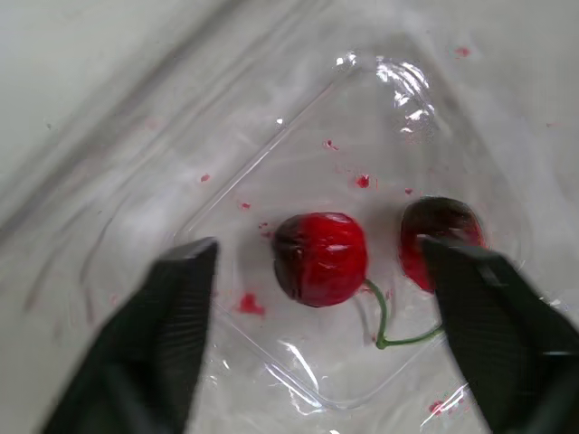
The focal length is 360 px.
### Measure the surface at column 343, row 244 to the surface at column 303, row 267, straight line. Tell me briefly.
approx 1.5 cm

### How far into the scene is the surface at column 573, row 183, counting from the camera? Tell me briefly.
It's roughly 13.6 cm from the lens.

### How far back from the lens is the surface at column 303, row 267? Tell me briefly.
The depth is 10.4 cm.

### Find the depth of the surface at column 392, row 30. Tell me briefly.
About 11.3 cm.

